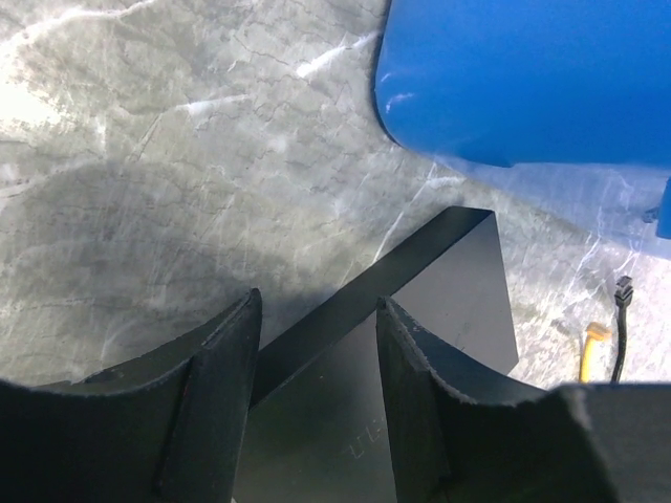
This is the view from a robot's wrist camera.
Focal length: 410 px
<question>What's the z-distance of the table at <157, 157> from the camera?
A. 7.0 inches
B. 4.9 inches</question>
<answer>B</answer>
<question>Is the blue bin at <524, 84> less than 6 inches from the camera?
A. No
B. Yes</question>
<answer>B</answer>
<question>Give the depth of the spot at <450, 44> relative to the camera.
A. 10.0 inches
B. 39.6 inches
C. 19.9 inches
D. 5.0 inches</question>
<answer>D</answer>
<question>How far back from the lens is the spot at <118, 459>?
A. 1.4 inches
B. 0.9 inches
C. 2.2 inches</question>
<answer>C</answer>
<question>So how far away from us is the spot at <661, 262> in this picture?
A. 18.0 inches
B. 25.9 inches</question>
<answer>A</answer>
<question>The spot at <266, 308> vs the spot at <133, 428>: is the first one nearer the camera?
A. No
B. Yes</question>
<answer>A</answer>
<question>How far into the scene is the spot at <327, 320>, counting from the camera?
A. 11.1 inches
B. 19.5 inches
C. 34.1 inches
D. 6.4 inches</question>
<answer>D</answer>
